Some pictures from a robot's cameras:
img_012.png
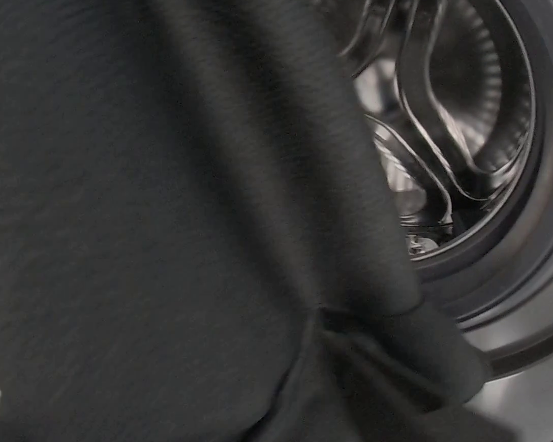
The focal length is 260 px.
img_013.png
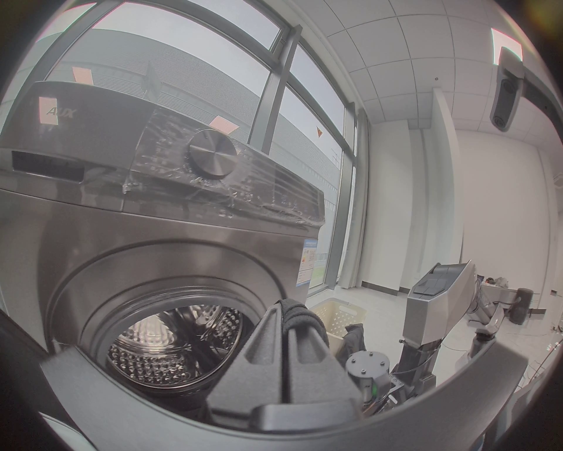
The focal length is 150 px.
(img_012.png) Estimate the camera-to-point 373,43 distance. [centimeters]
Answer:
about 32 centimetres
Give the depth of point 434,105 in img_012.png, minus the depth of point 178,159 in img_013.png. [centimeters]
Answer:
21 centimetres
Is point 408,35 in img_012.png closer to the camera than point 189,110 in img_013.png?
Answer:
yes
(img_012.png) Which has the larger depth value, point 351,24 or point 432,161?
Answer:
point 432,161
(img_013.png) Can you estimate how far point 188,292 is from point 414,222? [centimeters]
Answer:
about 257 centimetres
